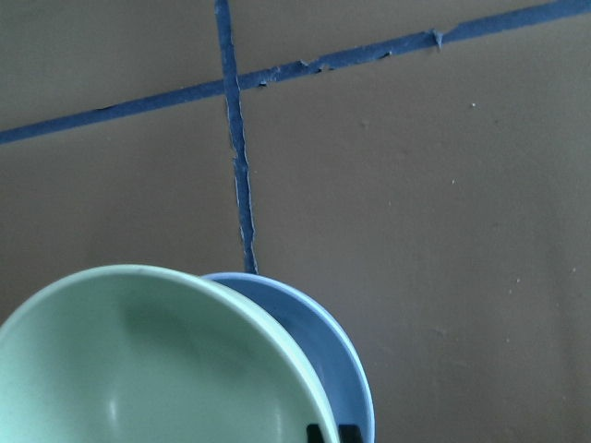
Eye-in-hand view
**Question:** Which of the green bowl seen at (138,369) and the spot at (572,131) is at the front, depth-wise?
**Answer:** The green bowl seen at (138,369)

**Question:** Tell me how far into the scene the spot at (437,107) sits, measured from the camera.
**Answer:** 24.2 cm

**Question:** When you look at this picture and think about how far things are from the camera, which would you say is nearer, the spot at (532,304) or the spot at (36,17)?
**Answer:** The spot at (532,304)

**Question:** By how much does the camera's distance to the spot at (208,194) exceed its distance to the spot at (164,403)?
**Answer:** 8.8 cm

